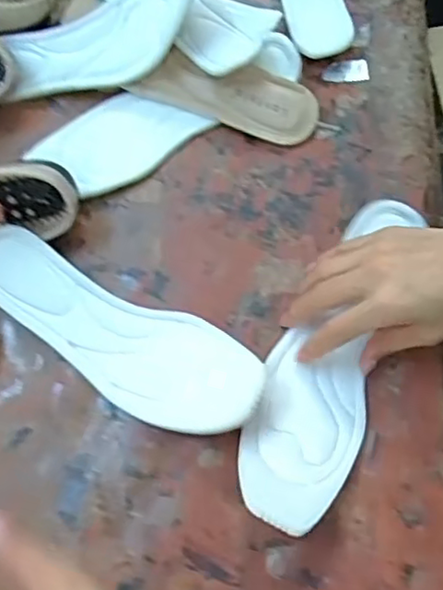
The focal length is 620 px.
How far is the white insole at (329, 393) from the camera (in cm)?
43.0
